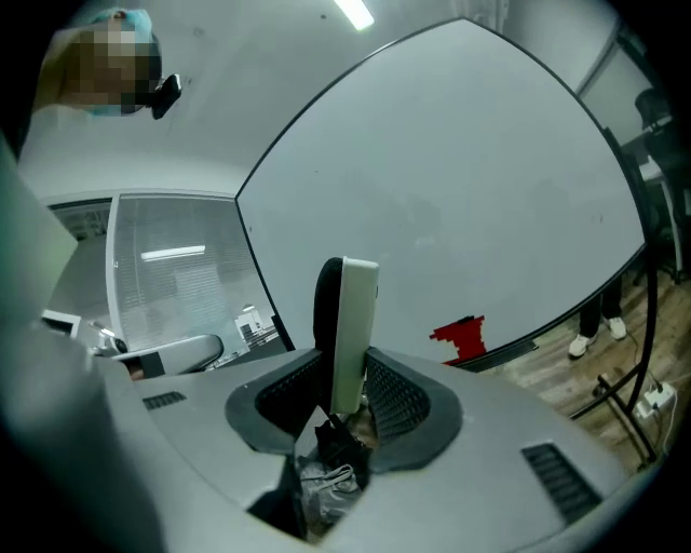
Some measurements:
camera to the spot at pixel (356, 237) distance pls 13.6 inches.
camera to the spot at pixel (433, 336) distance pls 11.8 inches.
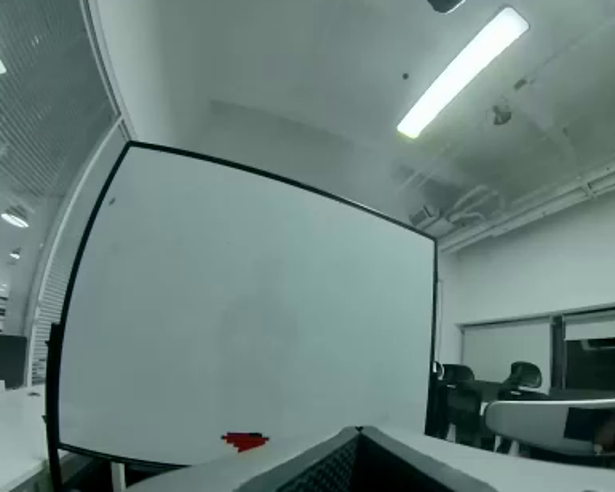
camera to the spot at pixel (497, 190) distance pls 95.5 inches.
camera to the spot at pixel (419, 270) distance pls 31.1 inches.
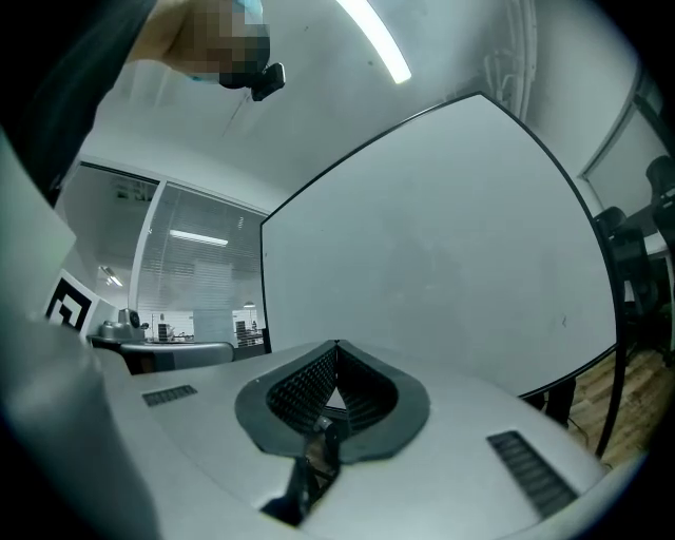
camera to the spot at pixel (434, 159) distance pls 13.4 inches.
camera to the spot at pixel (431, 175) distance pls 13.4 inches.
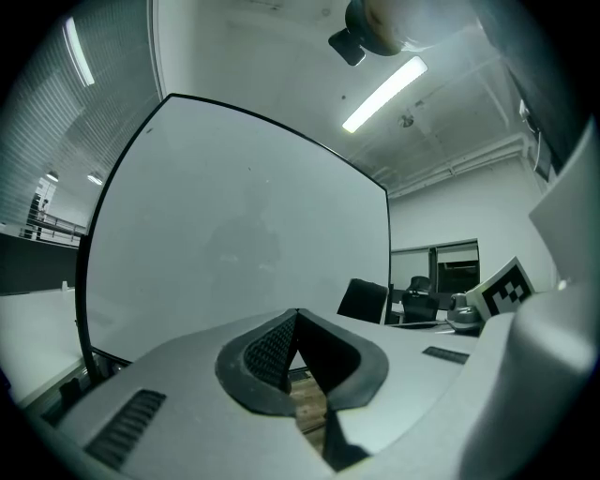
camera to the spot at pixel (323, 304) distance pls 16.0 inches.
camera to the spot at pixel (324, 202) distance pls 18.4 inches.
